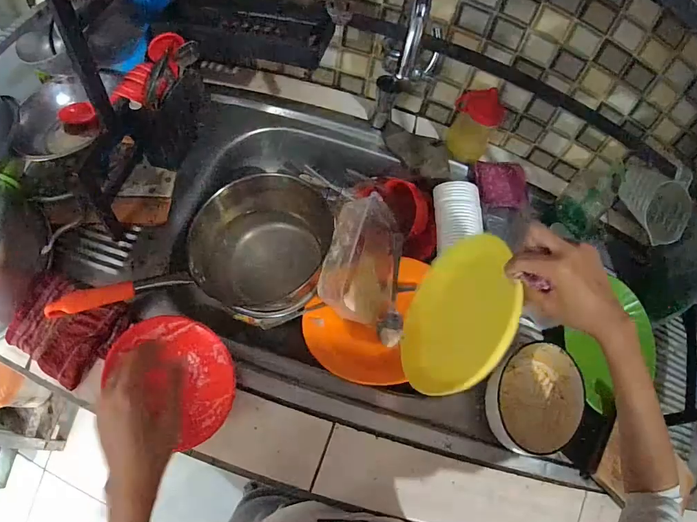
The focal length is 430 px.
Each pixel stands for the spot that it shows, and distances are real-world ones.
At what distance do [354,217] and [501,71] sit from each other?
0.329m

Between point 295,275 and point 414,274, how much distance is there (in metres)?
0.185

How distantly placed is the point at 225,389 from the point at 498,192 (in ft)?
1.680

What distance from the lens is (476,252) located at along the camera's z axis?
508 mm

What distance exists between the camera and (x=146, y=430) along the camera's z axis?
10.96 inches

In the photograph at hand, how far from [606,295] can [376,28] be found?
0.465 meters

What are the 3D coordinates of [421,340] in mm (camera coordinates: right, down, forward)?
(88, 92, 494)

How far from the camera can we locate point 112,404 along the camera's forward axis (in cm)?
27.5

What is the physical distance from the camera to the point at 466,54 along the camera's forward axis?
569mm

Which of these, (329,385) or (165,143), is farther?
(165,143)

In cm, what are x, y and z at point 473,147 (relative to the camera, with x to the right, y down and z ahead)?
(20.8, -18.6, 65.3)

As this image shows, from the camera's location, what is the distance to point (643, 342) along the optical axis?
0.575 metres

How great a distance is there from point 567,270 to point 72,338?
1.820ft

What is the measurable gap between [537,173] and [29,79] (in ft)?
2.845

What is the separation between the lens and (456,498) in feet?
1.506

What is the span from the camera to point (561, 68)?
0.521 meters

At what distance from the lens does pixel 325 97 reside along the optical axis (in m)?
0.691

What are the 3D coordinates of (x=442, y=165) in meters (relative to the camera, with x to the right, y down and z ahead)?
(0.156, -0.155, 0.666)

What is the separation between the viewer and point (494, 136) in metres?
0.683
